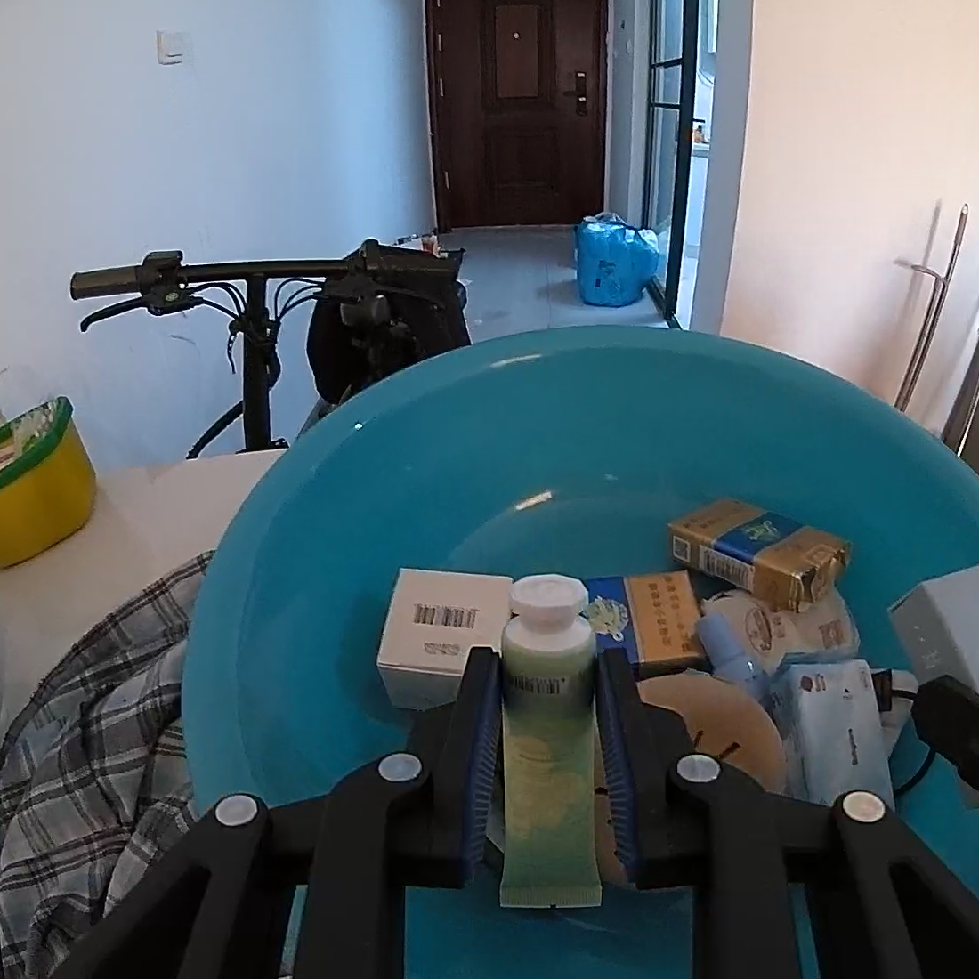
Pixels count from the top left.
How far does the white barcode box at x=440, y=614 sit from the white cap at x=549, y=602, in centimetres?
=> About 11.8 cm.
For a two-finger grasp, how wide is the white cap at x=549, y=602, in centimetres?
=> About 1.6 cm.
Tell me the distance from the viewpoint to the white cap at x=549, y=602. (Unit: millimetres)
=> About 115 mm.
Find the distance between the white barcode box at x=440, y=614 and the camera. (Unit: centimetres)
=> About 22.2 cm.
